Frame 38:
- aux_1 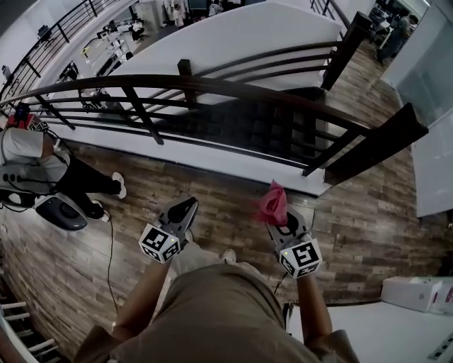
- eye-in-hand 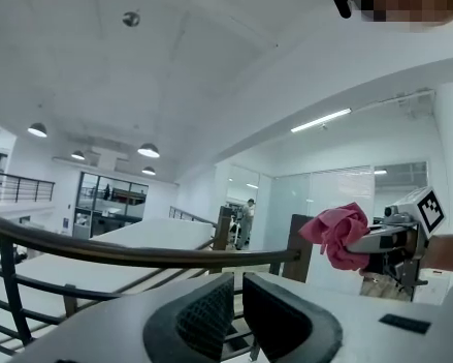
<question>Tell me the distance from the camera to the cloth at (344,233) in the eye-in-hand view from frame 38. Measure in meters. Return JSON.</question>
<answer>{"answer_m": 0.19}</answer>
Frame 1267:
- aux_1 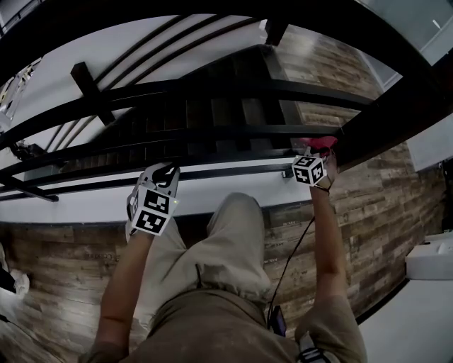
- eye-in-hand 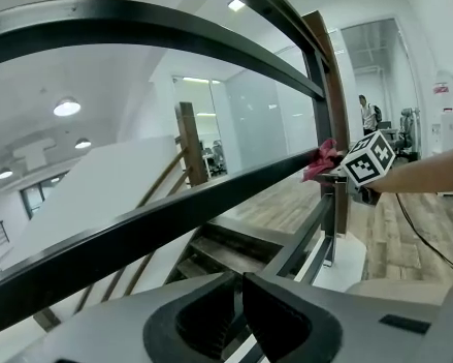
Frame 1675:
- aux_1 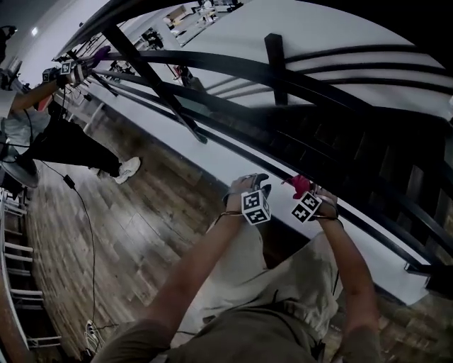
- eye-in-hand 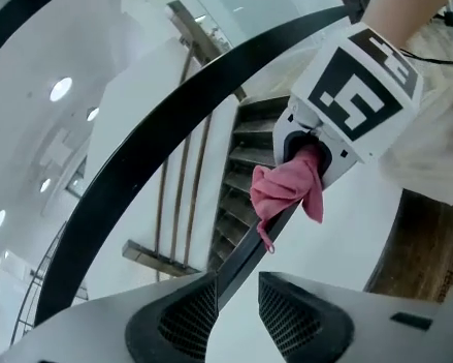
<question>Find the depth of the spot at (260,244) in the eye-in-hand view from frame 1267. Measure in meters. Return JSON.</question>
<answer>{"answer_m": 1.17}</answer>
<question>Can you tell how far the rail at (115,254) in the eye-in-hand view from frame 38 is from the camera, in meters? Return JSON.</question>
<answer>{"answer_m": 0.53}</answer>
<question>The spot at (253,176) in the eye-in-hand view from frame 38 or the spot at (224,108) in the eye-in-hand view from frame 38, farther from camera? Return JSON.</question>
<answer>{"answer": "spot at (253,176) in the eye-in-hand view from frame 38"}</answer>
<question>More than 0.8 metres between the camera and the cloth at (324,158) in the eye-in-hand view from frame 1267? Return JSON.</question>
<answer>{"answer": false}</answer>
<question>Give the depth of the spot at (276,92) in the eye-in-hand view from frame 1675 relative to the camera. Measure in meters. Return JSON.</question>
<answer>{"answer_m": 1.34}</answer>
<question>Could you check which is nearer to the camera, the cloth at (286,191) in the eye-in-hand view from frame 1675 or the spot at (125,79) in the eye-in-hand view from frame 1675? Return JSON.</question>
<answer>{"answer": "cloth at (286,191) in the eye-in-hand view from frame 1675"}</answer>
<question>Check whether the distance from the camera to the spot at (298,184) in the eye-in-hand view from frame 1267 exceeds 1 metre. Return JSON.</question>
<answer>{"answer": true}</answer>
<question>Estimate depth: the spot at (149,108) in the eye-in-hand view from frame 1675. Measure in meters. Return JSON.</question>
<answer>{"answer_m": 1.37}</answer>
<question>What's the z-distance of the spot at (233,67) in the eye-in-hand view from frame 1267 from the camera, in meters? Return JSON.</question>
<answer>{"answer_m": 3.22}</answer>
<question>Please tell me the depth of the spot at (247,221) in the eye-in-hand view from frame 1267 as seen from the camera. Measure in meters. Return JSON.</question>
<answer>{"answer_m": 1.55}</answer>
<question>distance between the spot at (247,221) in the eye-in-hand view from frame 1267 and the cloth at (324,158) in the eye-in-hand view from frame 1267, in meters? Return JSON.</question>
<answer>{"answer_m": 1.29}</answer>
